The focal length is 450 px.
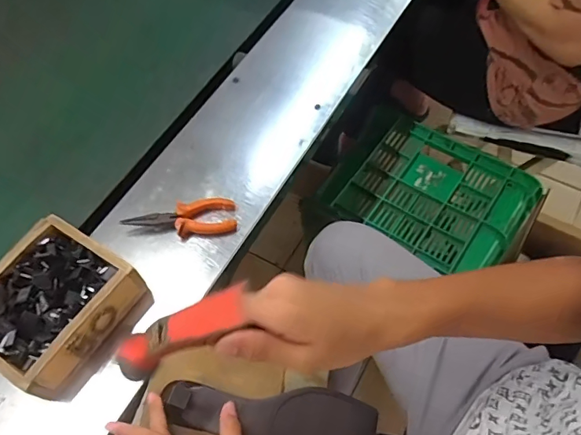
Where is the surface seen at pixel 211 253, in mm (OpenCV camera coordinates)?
(-112, 53, 620)

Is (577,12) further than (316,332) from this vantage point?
Yes

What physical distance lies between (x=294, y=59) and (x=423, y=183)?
363mm

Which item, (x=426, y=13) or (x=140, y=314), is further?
(x=426, y=13)

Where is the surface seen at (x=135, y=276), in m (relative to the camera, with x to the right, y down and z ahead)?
(-0.194, 0.075, 0.543)

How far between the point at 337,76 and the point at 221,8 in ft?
1.17

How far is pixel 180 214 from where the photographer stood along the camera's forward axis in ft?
2.05

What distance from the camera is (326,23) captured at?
86.1 cm

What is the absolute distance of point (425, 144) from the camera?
99.5cm

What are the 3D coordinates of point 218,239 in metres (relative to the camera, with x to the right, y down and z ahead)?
(-0.103, 0.033, 0.627)

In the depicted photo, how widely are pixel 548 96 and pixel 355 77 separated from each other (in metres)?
0.38

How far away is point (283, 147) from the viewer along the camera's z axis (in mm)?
716

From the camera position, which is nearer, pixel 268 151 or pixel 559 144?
pixel 268 151

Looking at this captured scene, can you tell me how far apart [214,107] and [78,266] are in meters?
0.35

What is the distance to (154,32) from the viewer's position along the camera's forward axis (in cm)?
103.2

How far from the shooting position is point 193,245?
24.49 inches

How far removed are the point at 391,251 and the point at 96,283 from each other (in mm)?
441

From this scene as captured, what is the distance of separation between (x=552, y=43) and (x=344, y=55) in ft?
1.04

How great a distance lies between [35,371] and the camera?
1.534 ft

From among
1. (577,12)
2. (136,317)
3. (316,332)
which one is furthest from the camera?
(577,12)

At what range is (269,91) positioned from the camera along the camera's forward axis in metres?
0.78

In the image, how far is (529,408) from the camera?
0.38 meters

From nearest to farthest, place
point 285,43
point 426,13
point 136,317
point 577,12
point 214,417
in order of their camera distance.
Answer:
point 214,417 < point 136,317 < point 577,12 < point 285,43 < point 426,13
